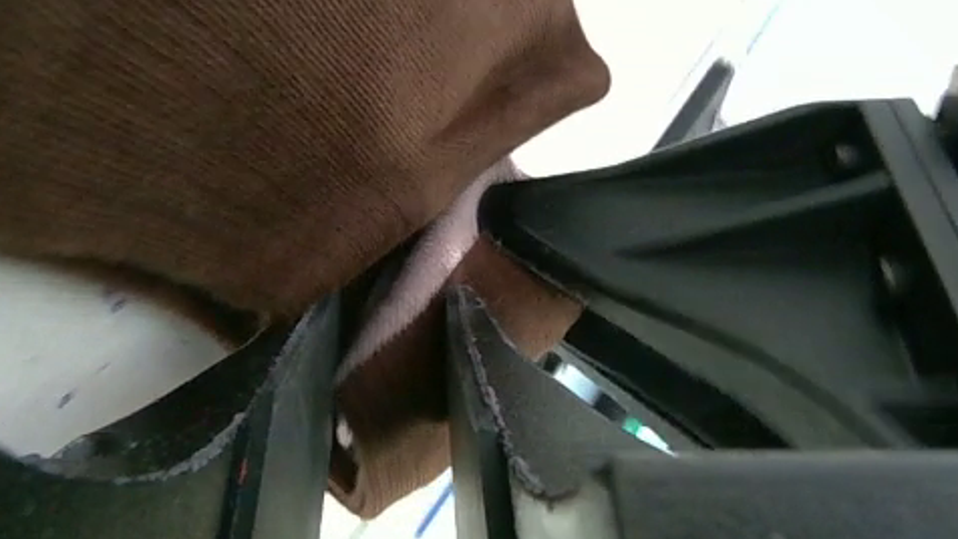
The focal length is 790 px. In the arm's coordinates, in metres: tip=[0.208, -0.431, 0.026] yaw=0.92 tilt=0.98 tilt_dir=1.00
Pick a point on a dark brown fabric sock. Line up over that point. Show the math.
Dark brown fabric sock: pixel (176, 1)
Where the gripper would land: (390, 299)
Gap right in the image ≈ -0.022 m
Gap up in the image ≈ 0.071 m
Image right, in the arm's axes = (cos(yaw), sin(yaw)) = (cos(0.92), sin(0.92)) = (0.606, 0.796)
Image up, in the arm's axes = (-sin(yaw), cos(yaw)) = (-0.796, 0.606)
Move = gap right × image right + gap up × image up = -0.022 × (0.606, 0.796) + 0.071 × (-0.796, 0.606) = (-0.070, 0.026) m
Target = tip + move = (0.208, -0.431) + (-0.070, 0.026) = (0.138, -0.405) m
Distance to move = √((-0.070)² + 0.026²) = 0.075 m
Lined up before the move (within 0.02 m)? 0.075 ≥ 0.02, so no
